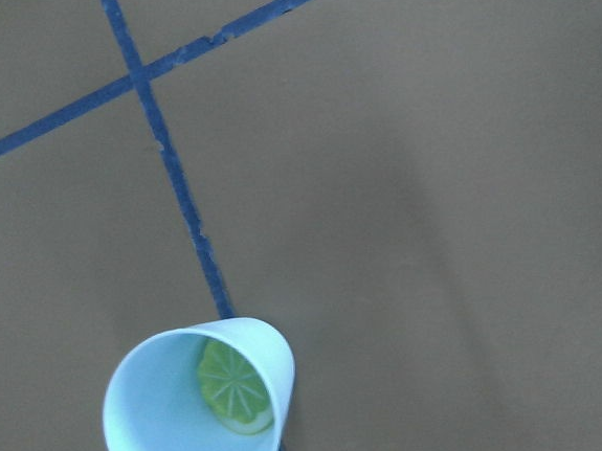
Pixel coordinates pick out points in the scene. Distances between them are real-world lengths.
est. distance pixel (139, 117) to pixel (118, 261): 8.9 centimeters
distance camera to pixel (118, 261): 29.8 centimeters
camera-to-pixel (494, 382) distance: 25.8 centimeters
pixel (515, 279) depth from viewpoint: 25.5 centimeters
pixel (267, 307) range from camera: 28.0 centimeters
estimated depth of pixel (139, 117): 29.5 centimeters
